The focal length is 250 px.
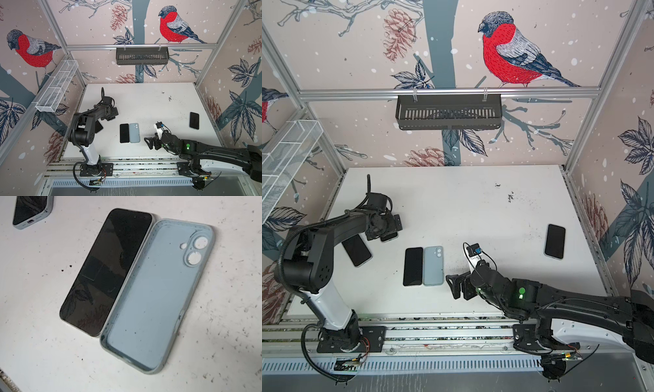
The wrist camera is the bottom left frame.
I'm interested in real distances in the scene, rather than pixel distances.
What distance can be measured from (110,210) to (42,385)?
0.218 meters

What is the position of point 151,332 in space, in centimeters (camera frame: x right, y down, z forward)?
(2.2, 3.4, 24.4)

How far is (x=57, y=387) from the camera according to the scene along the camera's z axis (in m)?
0.277

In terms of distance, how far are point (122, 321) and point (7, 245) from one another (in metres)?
0.271

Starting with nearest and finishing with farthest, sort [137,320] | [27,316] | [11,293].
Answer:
[137,320] → [27,316] → [11,293]

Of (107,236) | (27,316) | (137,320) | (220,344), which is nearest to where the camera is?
(220,344)

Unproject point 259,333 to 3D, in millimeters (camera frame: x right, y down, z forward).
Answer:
(107, 31, 197)

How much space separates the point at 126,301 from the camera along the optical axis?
0.892 ft

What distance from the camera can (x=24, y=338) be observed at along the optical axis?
0.330 m

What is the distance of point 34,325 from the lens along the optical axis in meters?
0.329

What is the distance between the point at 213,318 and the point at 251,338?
3.6 centimetres

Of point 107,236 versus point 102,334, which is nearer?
point 102,334

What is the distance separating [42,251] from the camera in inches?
15.00

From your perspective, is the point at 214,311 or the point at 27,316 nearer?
the point at 214,311

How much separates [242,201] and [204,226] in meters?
0.046

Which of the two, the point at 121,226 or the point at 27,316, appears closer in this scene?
the point at 121,226

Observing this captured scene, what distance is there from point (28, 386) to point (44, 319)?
0.072 meters

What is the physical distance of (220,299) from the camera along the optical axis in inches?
8.82

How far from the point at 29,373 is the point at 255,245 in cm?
27.6

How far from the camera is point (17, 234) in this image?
0.428 m

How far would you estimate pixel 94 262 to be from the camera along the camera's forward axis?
0.309 m

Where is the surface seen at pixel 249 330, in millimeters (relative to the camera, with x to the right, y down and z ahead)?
(101, 29, 202)

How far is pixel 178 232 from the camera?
0.894ft
